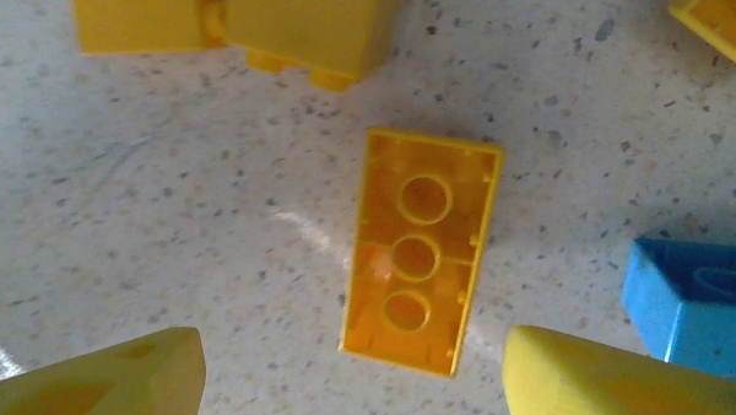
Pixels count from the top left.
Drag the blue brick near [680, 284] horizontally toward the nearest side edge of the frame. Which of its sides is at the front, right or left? Right.
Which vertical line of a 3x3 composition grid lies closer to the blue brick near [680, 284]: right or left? Right.
